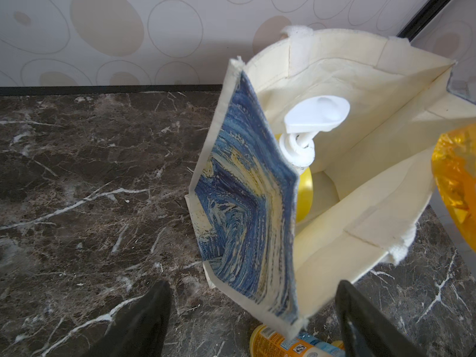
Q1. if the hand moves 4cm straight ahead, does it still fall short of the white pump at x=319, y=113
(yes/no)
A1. yes

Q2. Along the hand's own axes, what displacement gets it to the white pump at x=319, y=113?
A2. 4.3cm to the right; 6.5cm up; 7.1cm forward

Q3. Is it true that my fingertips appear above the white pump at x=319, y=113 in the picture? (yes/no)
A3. no

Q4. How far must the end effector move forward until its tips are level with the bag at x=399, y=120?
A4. approximately 23.6cm

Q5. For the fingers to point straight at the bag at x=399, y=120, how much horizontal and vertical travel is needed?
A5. 21.6cm to the right; 2.6cm up

